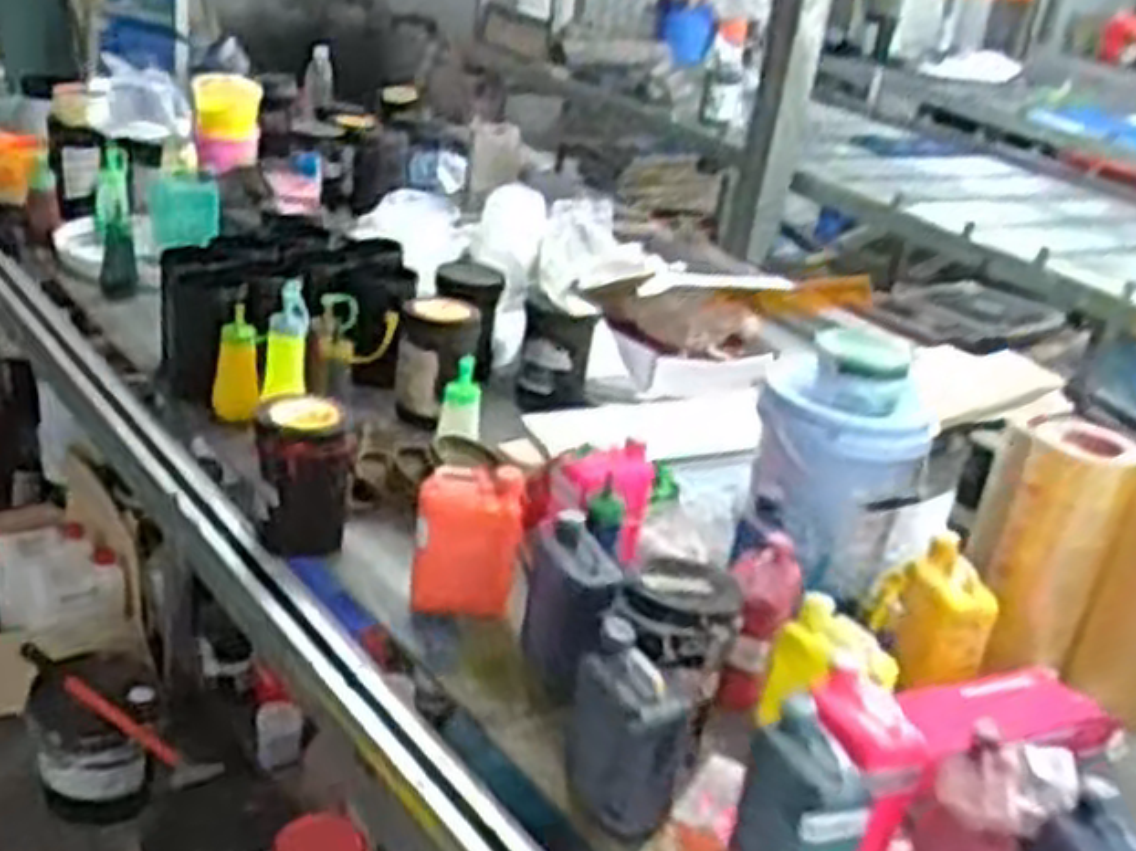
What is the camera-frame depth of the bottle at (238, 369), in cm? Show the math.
Edge pixels: (243, 302), (233, 424)
True size across the view ≈ 15.7 cm
Size in the image = √((243 − 233)² + (424 − 302)²) = 122 px
Focal length ≈ 1380 px
Distance = focal length × true size / size in the image = 1380 × 15.7 / 122 = 177.6 cm
